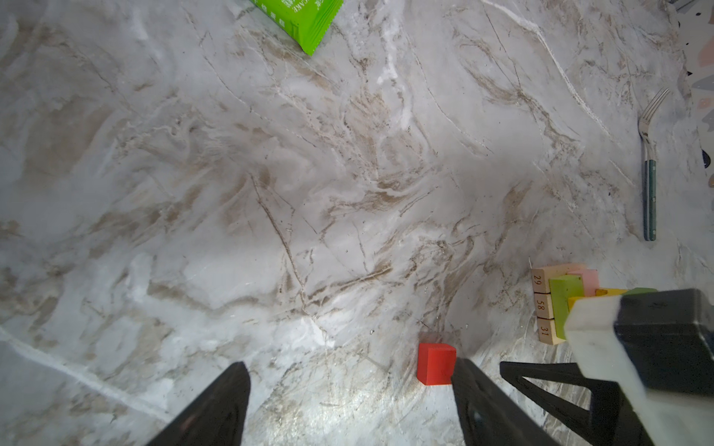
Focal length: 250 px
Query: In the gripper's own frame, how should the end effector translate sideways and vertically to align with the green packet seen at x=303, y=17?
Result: left by 3.7 centimeters / up by 14.4 centimeters
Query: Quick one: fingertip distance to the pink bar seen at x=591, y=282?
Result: 32.0 centimeters
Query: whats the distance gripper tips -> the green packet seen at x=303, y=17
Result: 24.6 centimeters
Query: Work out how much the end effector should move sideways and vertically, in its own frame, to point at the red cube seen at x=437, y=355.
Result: right by 7.6 centimeters / down by 10.0 centimeters
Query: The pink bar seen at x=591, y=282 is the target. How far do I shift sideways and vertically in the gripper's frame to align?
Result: right by 26.5 centimeters / down by 8.0 centimeters
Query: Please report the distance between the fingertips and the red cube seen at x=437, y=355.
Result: 15.4 centimeters
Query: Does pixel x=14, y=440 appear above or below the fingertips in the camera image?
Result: below
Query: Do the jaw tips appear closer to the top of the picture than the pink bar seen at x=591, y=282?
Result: no
